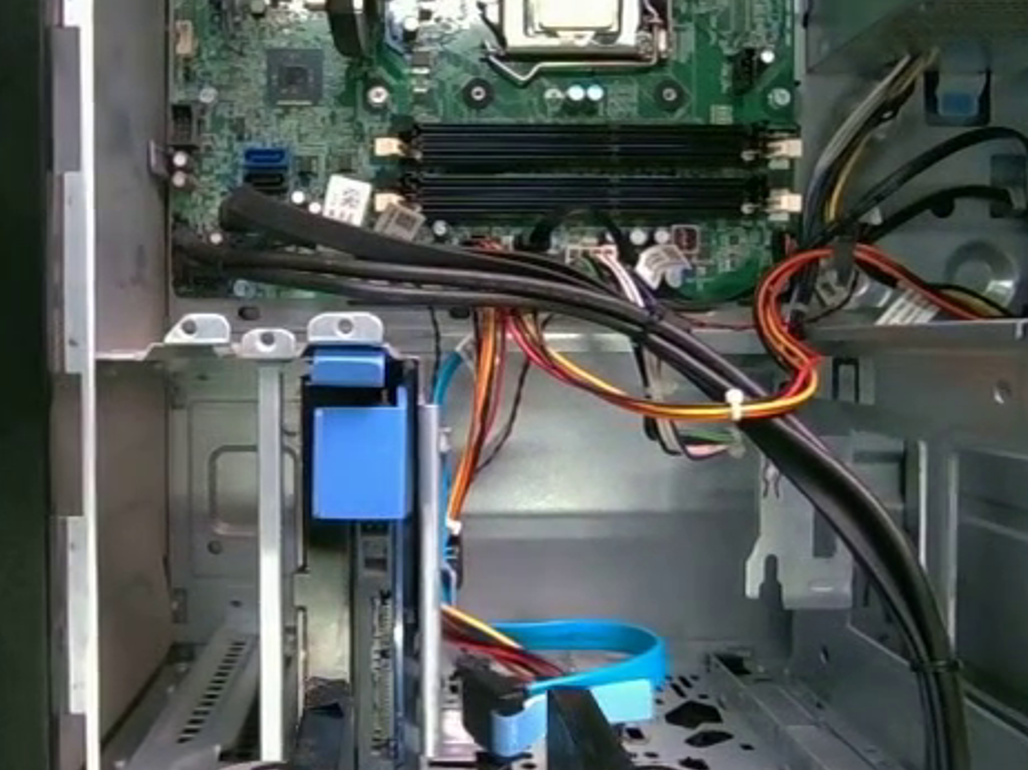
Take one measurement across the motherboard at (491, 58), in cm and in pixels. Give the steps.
Real span ≈ 24.3 cm
Opposite edges: (172, 58), (795, 58)
Span in the image = 795 - 172 = 623 px
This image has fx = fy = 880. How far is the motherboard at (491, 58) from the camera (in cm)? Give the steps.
Depth = focal length * real span / span in the image = 880 * 24.3 / 623 = 34.3 cm
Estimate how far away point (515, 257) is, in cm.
28.3
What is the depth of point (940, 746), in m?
0.224
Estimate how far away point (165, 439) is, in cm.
35.1
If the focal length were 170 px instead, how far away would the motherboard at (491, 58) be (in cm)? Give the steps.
Depth = focal length * real span / span in the image = 170 * 24.3 / 623 = 6.6 cm
